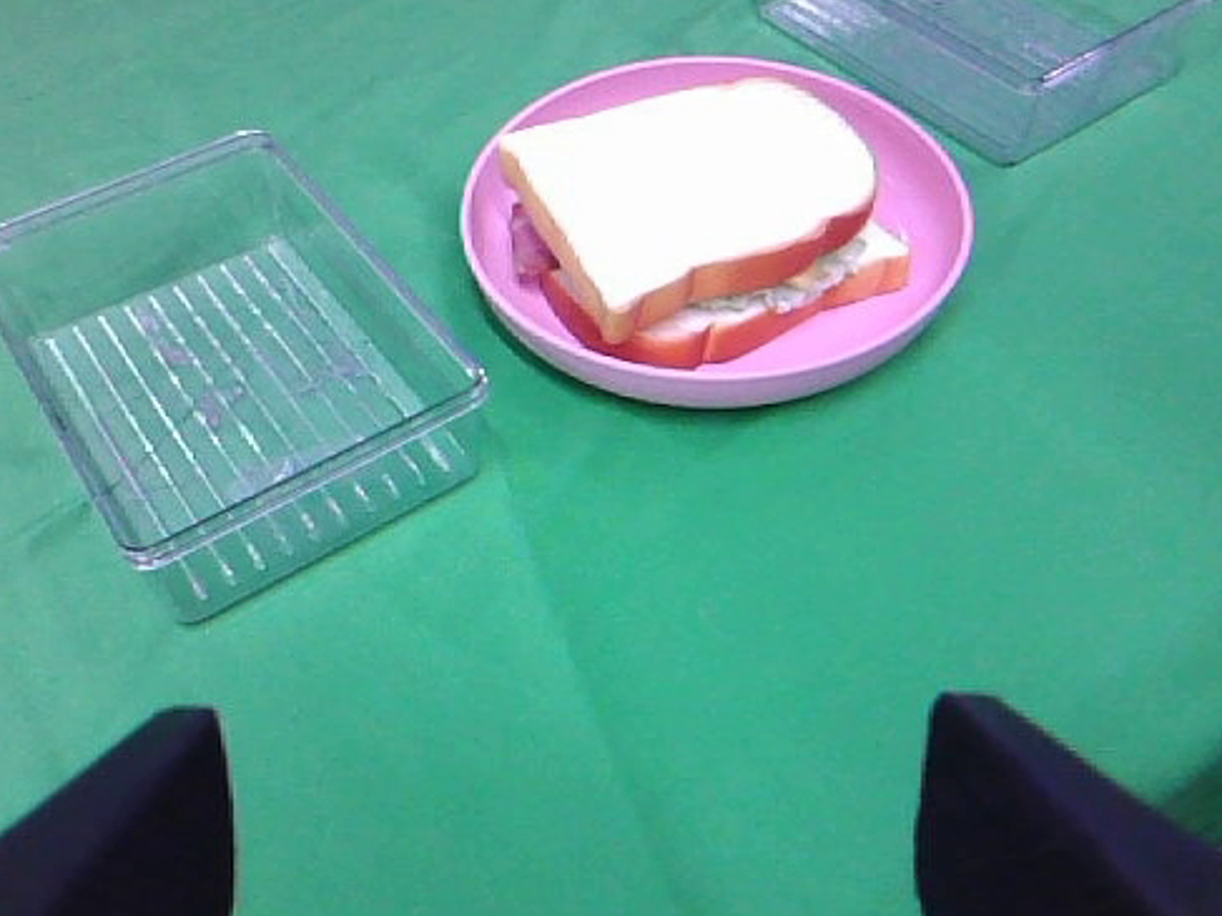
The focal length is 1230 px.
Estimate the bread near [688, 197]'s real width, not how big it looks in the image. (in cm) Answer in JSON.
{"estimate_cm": 13.8}
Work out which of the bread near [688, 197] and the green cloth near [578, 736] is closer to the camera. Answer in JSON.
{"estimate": "green cloth"}
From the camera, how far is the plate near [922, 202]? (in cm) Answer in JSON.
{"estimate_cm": 53.0}
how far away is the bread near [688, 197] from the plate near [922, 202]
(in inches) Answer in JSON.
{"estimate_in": 4.4}
